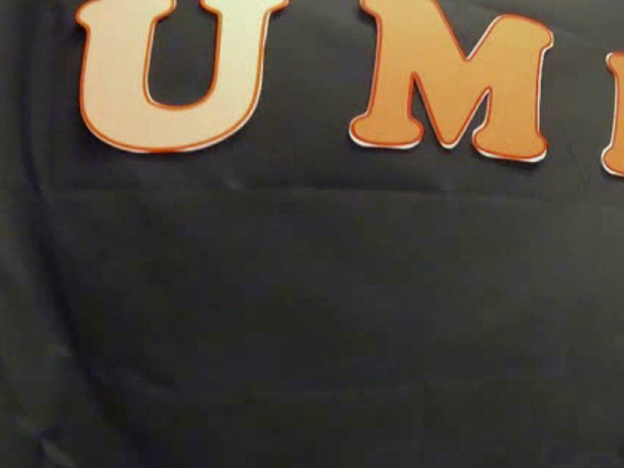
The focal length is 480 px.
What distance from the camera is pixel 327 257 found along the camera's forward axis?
718mm

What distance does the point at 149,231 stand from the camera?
2.287 ft

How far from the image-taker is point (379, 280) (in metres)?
0.727

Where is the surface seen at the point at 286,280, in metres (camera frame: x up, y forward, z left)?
(-0.078, 0.718, 0.040)

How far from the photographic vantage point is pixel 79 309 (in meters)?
0.714

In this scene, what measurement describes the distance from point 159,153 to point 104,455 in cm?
60.5

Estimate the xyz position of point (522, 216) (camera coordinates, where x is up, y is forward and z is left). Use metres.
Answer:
(0.042, 0.734, -0.345)

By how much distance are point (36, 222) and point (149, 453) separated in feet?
1.620

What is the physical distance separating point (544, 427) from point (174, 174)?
0.851 m

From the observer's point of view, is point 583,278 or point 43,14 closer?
point 43,14

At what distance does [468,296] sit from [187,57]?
2.033ft

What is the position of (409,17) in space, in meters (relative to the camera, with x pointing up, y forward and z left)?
(0.402, 0.682, -0.143)

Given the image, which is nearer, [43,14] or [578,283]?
[43,14]

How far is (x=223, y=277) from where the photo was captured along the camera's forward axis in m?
0.712

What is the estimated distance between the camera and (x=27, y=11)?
0.612 m

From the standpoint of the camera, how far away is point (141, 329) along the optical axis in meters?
0.717

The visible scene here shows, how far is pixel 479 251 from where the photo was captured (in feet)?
2.406

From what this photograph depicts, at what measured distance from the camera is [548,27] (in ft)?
2.310

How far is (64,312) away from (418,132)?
0.664 meters

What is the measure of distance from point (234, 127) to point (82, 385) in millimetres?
551
